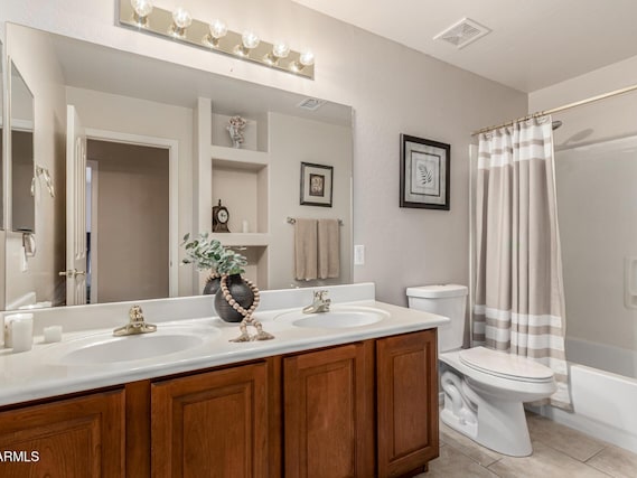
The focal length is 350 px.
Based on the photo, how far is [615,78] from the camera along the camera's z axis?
99.8 inches

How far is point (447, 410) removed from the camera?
2204mm

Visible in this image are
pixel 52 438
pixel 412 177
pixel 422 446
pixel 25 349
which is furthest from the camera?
pixel 412 177

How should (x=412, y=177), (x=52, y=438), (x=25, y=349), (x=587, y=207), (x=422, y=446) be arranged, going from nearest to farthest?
(x=52, y=438), (x=25, y=349), (x=422, y=446), (x=412, y=177), (x=587, y=207)

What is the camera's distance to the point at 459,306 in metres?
2.25

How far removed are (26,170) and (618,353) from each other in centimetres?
359

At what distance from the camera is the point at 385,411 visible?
56.8 inches

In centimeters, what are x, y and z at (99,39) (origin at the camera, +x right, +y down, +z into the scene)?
(-89, -81, 142)

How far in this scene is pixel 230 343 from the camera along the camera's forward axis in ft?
3.91

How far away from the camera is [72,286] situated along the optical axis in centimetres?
138

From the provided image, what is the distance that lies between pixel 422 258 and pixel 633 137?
68.0 inches

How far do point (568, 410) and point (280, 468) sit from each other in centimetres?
185

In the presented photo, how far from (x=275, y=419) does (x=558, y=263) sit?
1.87 metres

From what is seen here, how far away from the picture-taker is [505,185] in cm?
230

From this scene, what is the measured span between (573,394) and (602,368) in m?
0.75

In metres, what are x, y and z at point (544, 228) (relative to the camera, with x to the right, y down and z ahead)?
(1.39, -0.06, 2.16)

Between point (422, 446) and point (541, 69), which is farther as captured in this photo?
point (541, 69)

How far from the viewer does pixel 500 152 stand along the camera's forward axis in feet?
7.73

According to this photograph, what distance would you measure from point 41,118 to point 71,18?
42 centimetres

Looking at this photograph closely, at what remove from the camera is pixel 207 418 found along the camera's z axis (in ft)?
3.52

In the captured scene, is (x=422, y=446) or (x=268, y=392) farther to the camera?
(x=422, y=446)

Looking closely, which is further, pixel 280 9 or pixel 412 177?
pixel 412 177

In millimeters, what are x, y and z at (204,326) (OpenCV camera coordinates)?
(-464, 355, 1424)
